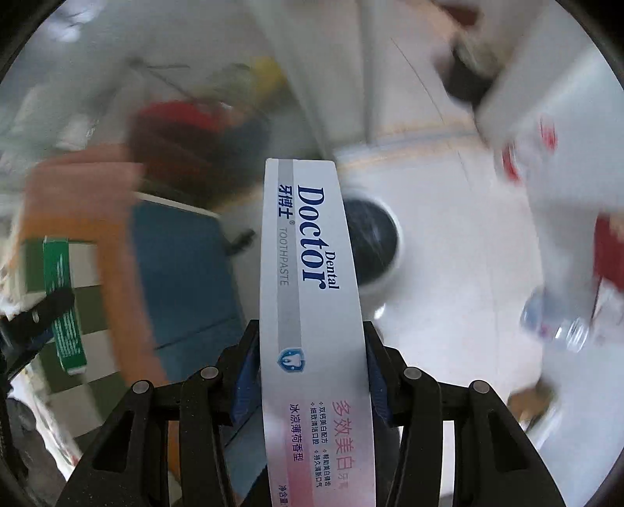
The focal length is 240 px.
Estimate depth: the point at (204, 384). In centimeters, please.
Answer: 7 cm
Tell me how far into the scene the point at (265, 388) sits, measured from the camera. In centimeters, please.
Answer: 9 cm
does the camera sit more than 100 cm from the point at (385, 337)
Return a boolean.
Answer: false
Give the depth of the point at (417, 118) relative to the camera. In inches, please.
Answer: 28 in
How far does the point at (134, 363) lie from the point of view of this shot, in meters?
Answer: 0.32 m
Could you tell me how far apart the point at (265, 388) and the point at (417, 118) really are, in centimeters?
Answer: 98 cm
